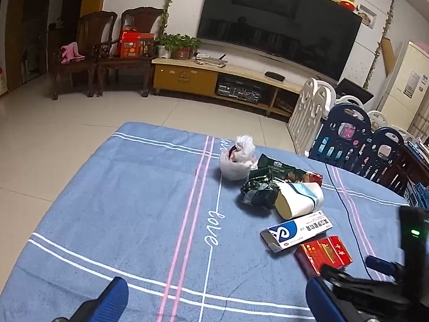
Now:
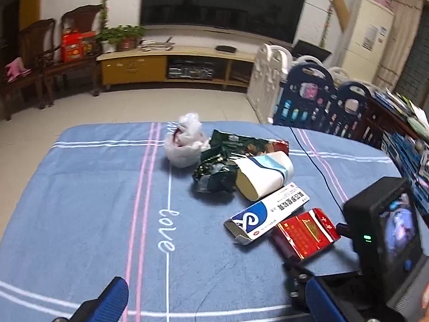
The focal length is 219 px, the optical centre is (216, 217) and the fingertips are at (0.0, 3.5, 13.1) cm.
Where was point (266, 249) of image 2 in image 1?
[290, 260]
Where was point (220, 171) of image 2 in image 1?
[265, 189]
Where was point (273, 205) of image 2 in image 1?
[302, 225]
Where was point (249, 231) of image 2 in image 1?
[281, 242]
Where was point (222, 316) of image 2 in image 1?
[248, 305]
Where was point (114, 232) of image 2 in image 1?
[166, 221]
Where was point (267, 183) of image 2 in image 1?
[301, 206]
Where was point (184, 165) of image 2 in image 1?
[234, 179]
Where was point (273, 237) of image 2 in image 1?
[297, 253]
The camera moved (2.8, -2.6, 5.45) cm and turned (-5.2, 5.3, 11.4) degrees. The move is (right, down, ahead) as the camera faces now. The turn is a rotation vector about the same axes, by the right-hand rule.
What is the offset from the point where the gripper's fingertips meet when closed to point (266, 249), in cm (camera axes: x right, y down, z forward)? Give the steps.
Match in image 1: (290, 260)
Lens distortion: small
Corrected for the turn = (290, 260) rotated by (5.2, -5.3, -11.4) degrees = (272, 226)
Disparity in y = 226 − 249 = -23 px
Pixels from centre = 226 − 217 = 9 px
Depth = (focal length × move down − pixels from centre × move ahead) / disparity = (219 × (-2.6) − 9 × 5.45) / (-23) = (-569.4 − 49.05) / (-23) = -618.45 / (-23) = 26.9 cm
Right of the camera ≈ 6.3 cm
Down from the camera ≈ 4.0 cm
Offset = (right, down, depth) − fingertips = (6.3, 4.0, 26.9) − (0.0, 3.5, 13.1) = (6.3, 0.5, 13.8) cm
Between the fingers? no
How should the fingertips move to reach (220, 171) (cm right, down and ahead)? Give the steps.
Match in image 1: (265, 189)
Lens distortion: too large to triangulate
Estimated depth ≈ 28.4 cm
Right of the camera = (x − centre x) × depth / focal length = (220 − 216) × 28.4 / 219 = 0.5 cm
Down from the camera = (y − centre y) × depth / focal length = (171 − 217) × 28.4 / 219 = -6.0 cm
Offset = (right, down, depth) − fingertips = (0.5, -6.0, 28.4) − (0.0, 3.5, 13.1) = (0.5, -9.5, 15.3) cm
Between the fingers? no
